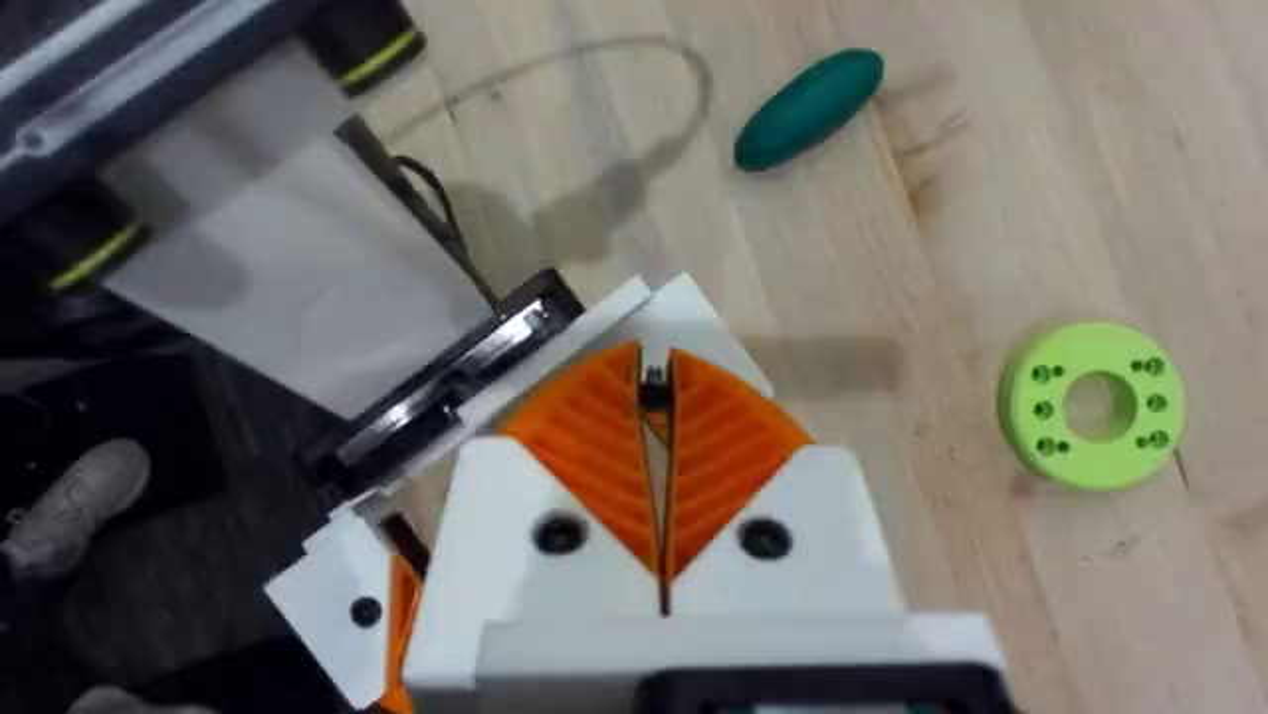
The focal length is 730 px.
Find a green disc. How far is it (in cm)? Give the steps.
Position in the image: (1102, 463)
Edges: (1001, 407), (1183, 407)
Span in pixels = 1183 - 1001 = 182 px
Actual span ~ 9.2 cm
Depth = focal length * actual span / span in pixels = 730 * 9.2 / 182 = 36.9 cm
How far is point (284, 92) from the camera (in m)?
0.140
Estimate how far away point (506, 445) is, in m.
0.141
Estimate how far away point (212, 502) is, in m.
1.292
